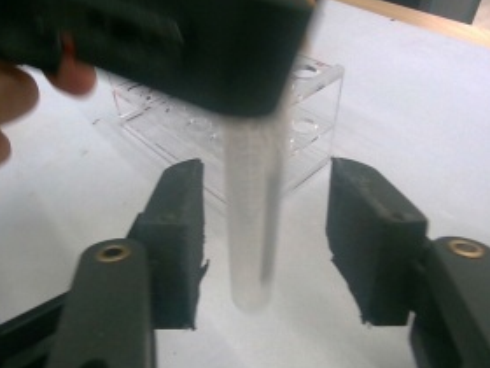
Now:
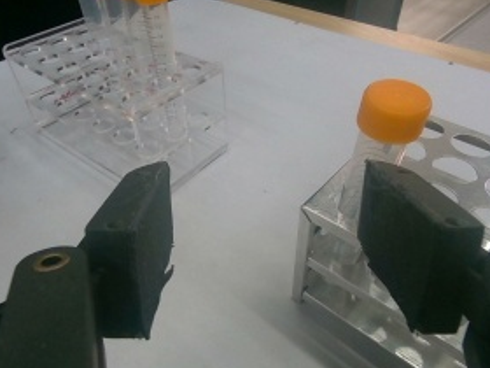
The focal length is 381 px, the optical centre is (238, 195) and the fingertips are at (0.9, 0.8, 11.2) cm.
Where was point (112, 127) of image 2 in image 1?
[208, 129]
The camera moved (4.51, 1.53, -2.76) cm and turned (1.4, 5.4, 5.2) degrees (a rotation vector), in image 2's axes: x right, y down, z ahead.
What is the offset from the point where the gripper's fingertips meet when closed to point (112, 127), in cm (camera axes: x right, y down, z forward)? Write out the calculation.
In image 1: (208, 129)
Lens distortion: small
Without the rotation = (208, 129) rotated by (-1.4, -5.4, -5.2) degrees = (166, 142)
Shift in x = 166 - 112 = 54 px
Pixels from centre = 166 - 238 = -72 px
Depth = (focal length × move right - pixels from centre × move ahead) / shift = (381 × 4.51 - (-72) × (-2.76)) / 54 = (1718.31 - 198.72) / 54 = 1519.59 / 54 = 28.1 cm
Right of the camera = (x - centre x) × depth / focal length = (112 - 238) × 28.1 / 381 = -9.3 cm
Down from the camera = (y - centre y) × depth / focal length = (127 - 195) × 28.1 / 381 = -5.0 cm
Offset = (right, down, depth) - fingertips = (-9.3, -5.0, 28.1) - (0.9, 0.8, 11.2) = (-10.2, -5.8, 16.9) cm
Would the fingertips close on that exact spot? no
